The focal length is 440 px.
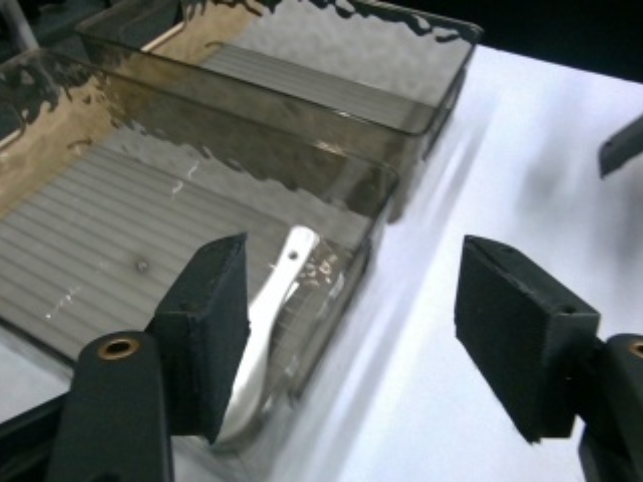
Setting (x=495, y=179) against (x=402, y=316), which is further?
(x=495, y=179)

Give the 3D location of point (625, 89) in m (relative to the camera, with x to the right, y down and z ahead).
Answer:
(0.289, -0.144, 0.415)

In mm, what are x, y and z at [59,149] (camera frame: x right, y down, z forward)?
(-196, -68, 321)

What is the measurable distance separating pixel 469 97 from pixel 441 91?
0.03 metres

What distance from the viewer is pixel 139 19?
13.90 inches

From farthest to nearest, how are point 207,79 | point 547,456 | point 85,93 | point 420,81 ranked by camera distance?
point 420,81
point 85,93
point 207,79
point 547,456

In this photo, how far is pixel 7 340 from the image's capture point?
0.737 ft

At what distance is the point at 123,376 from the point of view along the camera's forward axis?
6.0cm

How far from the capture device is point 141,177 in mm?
317

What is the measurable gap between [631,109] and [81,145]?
0.47m

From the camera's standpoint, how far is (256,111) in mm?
275

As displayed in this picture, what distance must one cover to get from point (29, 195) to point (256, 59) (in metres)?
0.24

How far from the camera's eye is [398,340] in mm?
247

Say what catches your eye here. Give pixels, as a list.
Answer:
- silver utensil (258, 328)

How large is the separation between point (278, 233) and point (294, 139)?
0.234ft

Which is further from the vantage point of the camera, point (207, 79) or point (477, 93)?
point (477, 93)

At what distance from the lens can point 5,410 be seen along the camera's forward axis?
21.4cm

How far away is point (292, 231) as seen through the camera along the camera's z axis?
0.910 feet
